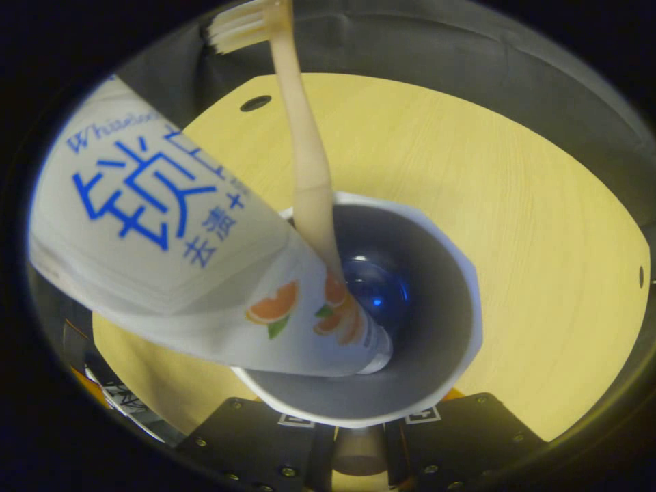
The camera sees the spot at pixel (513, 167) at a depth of 18.0cm.
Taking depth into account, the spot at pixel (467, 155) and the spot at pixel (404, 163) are 8.2cm apart.
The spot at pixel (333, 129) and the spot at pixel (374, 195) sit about 11.1cm from each other.
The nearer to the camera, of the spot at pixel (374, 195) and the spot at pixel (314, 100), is the spot at pixel (374, 195).
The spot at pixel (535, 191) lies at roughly 16.6cm from the camera.
